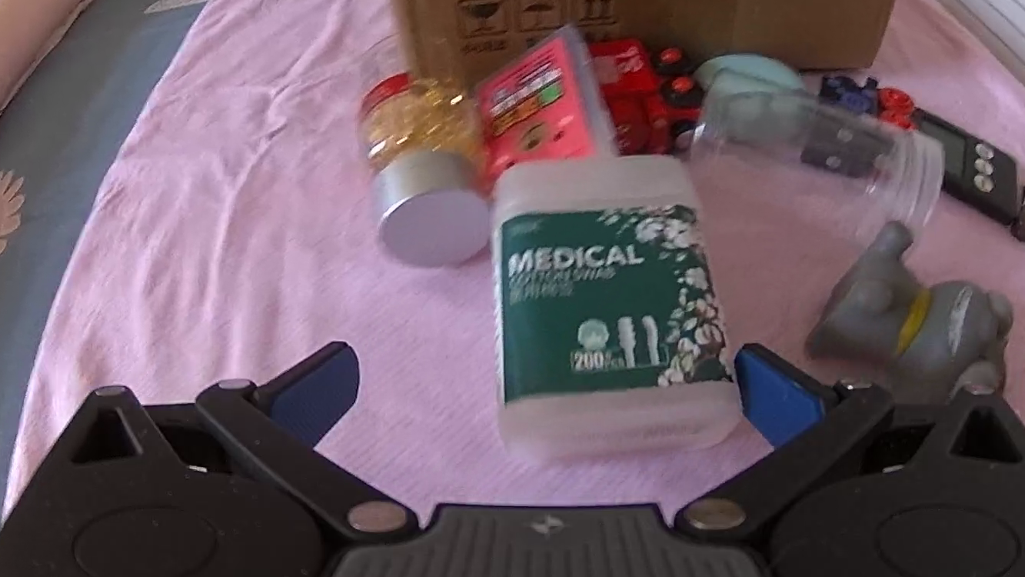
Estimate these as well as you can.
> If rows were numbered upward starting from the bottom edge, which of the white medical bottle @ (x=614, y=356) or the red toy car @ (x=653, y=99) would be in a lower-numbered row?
The white medical bottle
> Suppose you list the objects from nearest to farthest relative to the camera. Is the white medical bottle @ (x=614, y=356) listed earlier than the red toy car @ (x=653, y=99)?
Yes
